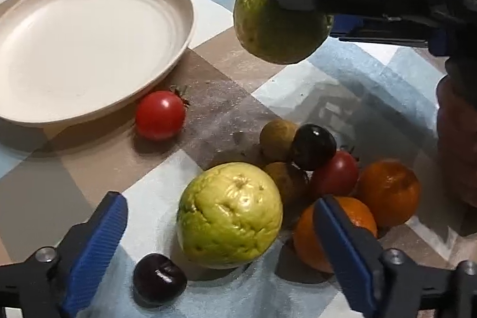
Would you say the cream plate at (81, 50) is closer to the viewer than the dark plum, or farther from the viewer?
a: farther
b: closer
a: farther
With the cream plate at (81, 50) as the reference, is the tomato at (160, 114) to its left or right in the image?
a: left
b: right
b: right
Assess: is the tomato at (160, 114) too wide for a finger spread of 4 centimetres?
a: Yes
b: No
b: No
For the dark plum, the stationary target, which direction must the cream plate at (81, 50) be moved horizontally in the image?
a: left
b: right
b: right
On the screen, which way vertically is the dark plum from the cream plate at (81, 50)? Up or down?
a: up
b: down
b: down
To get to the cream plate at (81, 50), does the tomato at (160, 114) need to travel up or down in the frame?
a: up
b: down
a: up
